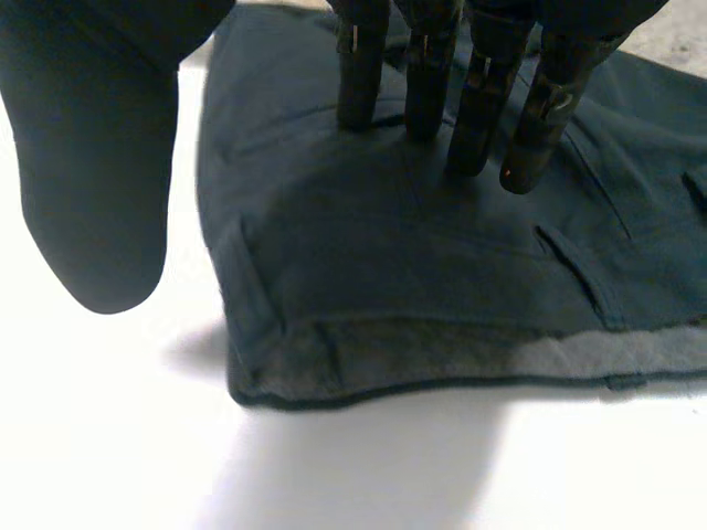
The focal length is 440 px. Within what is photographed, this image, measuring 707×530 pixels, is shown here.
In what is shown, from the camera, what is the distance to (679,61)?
1.758 ft

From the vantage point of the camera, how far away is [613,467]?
0.742 feet
